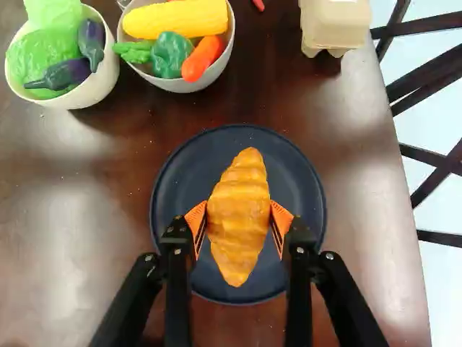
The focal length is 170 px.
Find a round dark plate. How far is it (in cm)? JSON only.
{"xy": [191, 171], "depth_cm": 26.5}
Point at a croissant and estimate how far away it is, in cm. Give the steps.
Location: (238, 204)
Edge pixels: (238, 154), (238, 286)
Size in the image = 286 - 154 = 132 px
Physical size ~ 13.4 cm
Distance from the camera = focal length * physical size / size in the image = 170 * 13.4 / 132 = 17.3 cm
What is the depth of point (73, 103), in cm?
24.6
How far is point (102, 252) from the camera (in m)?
0.260
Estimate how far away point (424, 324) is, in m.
0.238
